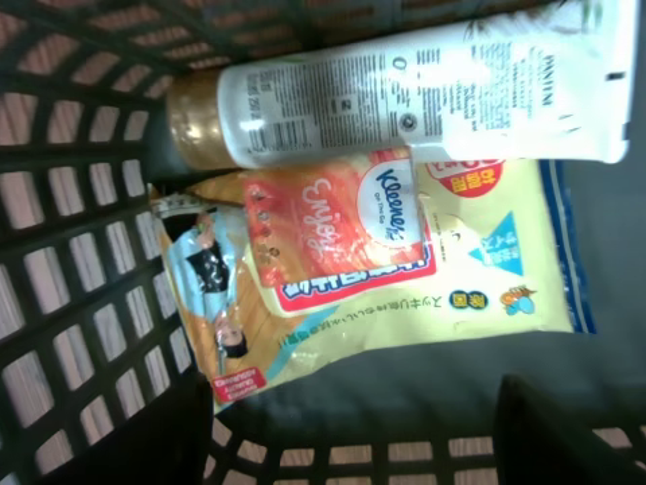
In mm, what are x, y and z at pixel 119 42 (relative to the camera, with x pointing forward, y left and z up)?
(165, 75, 74)

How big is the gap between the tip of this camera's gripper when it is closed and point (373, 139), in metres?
0.14

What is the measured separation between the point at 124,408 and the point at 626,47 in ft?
0.94

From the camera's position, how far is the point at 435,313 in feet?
0.78

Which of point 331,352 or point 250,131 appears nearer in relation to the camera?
point 250,131

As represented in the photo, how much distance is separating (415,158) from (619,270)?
5.60 inches

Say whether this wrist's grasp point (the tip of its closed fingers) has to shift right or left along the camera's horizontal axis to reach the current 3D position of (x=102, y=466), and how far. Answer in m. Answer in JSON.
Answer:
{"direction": "left", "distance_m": 0.036}

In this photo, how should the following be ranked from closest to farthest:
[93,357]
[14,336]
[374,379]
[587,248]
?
[14,336] < [93,357] < [587,248] < [374,379]

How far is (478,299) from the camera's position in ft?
0.74

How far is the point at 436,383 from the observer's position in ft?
0.89

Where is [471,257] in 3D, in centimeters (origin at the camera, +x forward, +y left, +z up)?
(21.7, -7.5, -0.8)

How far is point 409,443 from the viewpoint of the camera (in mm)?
265

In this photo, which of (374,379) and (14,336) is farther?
(374,379)

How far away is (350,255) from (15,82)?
0.14 m

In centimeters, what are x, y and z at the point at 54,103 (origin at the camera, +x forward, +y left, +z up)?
(17.4, 10.4, 5.4)

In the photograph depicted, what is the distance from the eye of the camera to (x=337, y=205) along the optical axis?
18.5 centimetres

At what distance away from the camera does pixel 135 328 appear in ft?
0.75

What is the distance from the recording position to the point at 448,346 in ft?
0.87

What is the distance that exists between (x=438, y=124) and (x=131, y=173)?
158 millimetres

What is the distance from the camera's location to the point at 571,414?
0.845 feet

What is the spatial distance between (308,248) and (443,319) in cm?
9.7

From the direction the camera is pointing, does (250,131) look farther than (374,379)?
No

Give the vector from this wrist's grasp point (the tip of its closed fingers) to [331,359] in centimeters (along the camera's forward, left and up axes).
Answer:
(16.7, -0.1, -3.6)

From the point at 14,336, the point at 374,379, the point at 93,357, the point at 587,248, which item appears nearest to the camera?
the point at 14,336

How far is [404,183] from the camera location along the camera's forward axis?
0.18 meters

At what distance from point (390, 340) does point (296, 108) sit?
142mm

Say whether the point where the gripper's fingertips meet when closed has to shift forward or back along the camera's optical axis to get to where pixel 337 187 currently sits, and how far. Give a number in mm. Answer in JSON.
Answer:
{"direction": "forward", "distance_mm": 89}
